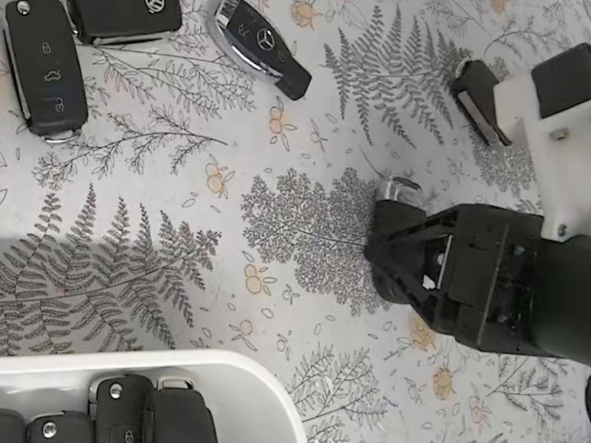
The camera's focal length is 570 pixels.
the point at (536, 364) camera distance: 519 mm
the point at (315, 438) camera distance: 362 mm
the point at (434, 77) camera distance: 491 mm
the point at (322, 234) camera distance: 390 mm
the point at (250, 115) camera distance: 365 mm
